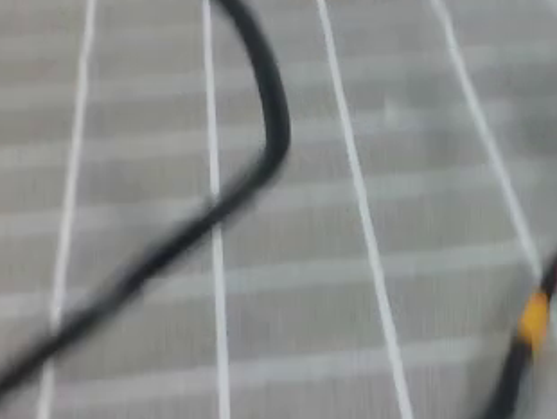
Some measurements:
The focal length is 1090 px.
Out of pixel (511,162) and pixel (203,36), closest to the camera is pixel (511,162).
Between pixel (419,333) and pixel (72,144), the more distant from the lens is pixel (72,144).
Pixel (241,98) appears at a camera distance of 41.8cm.
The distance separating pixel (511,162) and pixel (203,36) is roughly 14.9cm.
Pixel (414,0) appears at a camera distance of 46.8cm.
